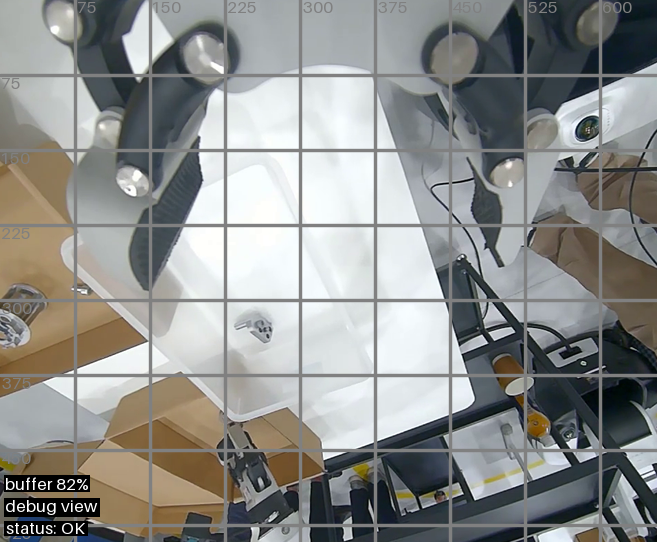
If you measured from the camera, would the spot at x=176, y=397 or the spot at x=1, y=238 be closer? The spot at x=1, y=238.
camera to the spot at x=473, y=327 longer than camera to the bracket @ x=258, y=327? Yes.
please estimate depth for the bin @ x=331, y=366 45.1 centimetres.
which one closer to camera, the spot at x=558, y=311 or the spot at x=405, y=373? The spot at x=405, y=373.
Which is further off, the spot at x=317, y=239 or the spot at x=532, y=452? The spot at x=532, y=452.
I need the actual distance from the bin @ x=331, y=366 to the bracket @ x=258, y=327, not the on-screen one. 11.5 centimetres.
